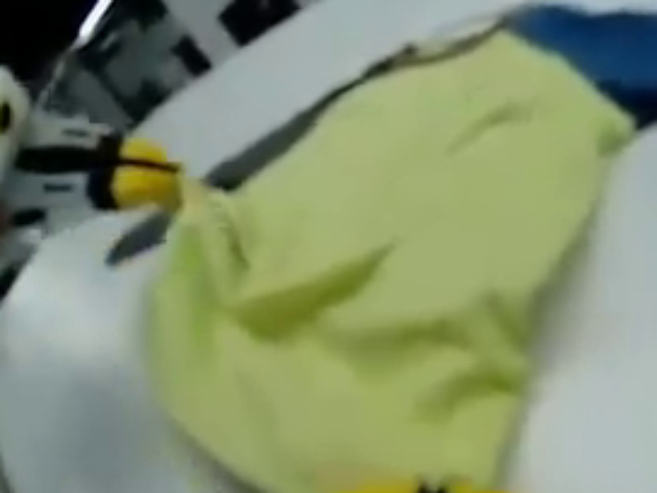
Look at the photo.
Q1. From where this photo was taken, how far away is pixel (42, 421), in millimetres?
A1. 468 mm.

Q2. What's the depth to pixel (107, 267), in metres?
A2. 0.665 m.

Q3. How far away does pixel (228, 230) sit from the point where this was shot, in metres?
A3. 0.305 m.

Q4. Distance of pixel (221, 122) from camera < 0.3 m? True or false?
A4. False.

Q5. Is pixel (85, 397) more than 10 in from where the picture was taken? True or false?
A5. True.

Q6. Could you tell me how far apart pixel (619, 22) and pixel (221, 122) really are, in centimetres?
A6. 66.5 cm.

